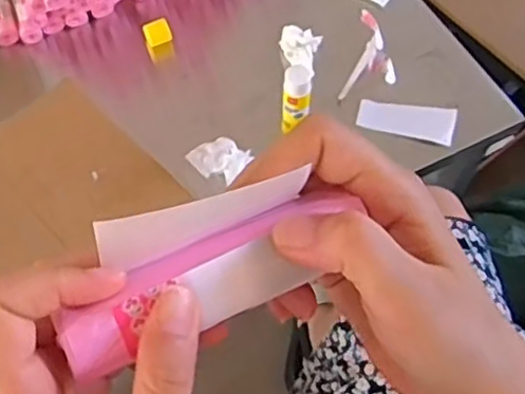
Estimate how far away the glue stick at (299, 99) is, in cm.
79.3
